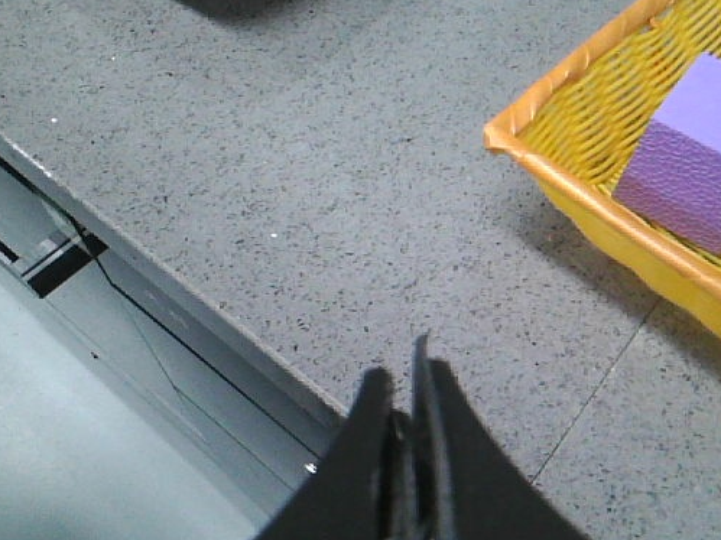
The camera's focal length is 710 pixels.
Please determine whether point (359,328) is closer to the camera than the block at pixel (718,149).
no
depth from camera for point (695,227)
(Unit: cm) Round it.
34 cm
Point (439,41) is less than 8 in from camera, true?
no
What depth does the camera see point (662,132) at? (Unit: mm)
315 mm
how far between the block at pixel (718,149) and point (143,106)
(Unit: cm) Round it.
32 cm
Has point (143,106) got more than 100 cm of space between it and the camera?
no
